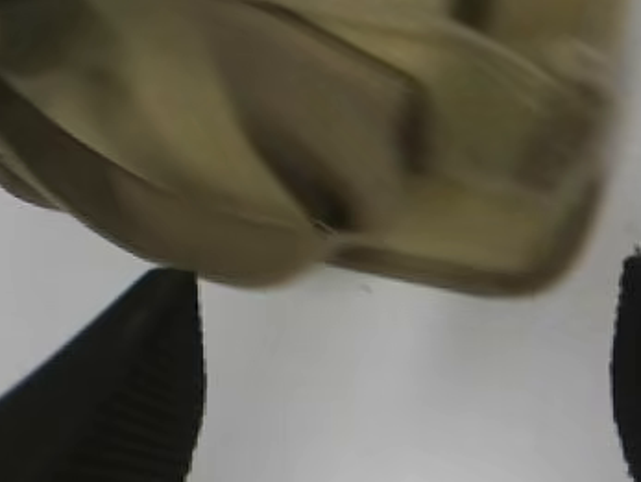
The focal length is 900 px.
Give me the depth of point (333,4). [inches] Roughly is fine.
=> 8
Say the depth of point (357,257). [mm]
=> 352
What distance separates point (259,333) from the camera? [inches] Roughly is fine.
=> 14
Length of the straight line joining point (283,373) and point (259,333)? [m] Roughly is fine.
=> 0.02
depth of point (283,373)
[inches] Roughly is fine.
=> 14
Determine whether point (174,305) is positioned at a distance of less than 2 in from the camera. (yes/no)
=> No.
